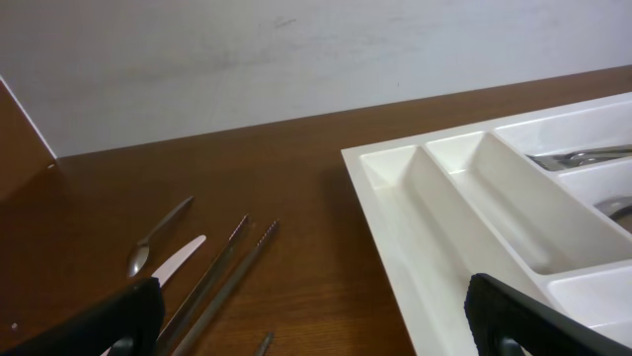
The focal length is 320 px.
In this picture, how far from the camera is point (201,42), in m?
about 0.545 meters
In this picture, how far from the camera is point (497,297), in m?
about 0.080 meters
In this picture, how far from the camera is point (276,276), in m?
about 0.315 meters
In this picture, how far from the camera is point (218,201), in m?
about 0.434 meters
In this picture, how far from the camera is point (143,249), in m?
about 0.362 meters
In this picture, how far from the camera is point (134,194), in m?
about 0.485 meters
